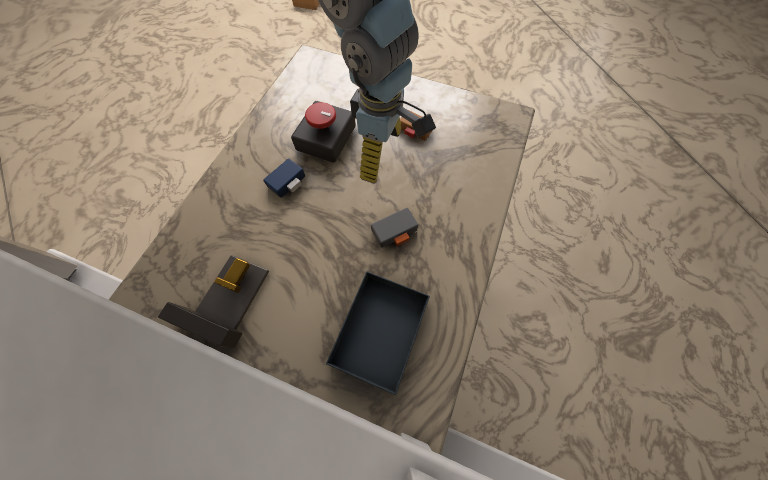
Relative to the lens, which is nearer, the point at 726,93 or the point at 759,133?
the point at 759,133

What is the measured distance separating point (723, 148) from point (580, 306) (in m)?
1.363

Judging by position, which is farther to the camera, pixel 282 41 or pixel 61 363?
pixel 282 41

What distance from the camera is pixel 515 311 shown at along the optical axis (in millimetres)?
1359

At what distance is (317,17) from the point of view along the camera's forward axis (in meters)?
2.180

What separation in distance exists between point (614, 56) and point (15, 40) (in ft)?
13.400

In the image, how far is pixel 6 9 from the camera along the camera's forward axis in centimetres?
222.5

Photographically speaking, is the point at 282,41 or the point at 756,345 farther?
the point at 282,41

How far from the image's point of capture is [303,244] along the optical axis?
0.646 metres

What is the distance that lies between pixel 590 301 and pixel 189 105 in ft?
8.020

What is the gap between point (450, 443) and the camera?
2.224ft

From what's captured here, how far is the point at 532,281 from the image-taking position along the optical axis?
1.413 meters

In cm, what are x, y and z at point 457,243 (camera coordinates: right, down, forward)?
(15.7, 0.7, 64.6)

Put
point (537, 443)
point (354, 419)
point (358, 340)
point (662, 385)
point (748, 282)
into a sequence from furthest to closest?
point (748, 282) > point (662, 385) > point (537, 443) > point (358, 340) > point (354, 419)

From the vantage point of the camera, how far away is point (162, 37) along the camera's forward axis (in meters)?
2.098

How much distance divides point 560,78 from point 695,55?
0.970 m

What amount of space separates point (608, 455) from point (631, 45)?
246.7 centimetres

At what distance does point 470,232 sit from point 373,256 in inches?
8.54

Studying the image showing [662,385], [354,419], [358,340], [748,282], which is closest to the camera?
[354,419]

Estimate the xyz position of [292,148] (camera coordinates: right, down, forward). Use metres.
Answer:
(-0.226, -0.226, 0.746)

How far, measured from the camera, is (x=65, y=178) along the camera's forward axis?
1.644 metres

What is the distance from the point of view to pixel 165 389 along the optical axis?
14.26 inches

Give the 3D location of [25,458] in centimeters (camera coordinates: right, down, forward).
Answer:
(-39.8, 24.3, 33.6)
